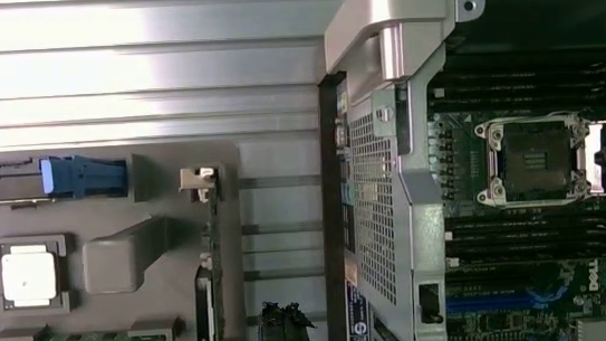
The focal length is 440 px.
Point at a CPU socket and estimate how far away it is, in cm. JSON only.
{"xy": [536, 152], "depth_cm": 36.5}
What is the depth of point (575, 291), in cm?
37.1
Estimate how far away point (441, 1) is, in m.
0.211
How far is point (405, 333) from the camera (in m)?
0.227
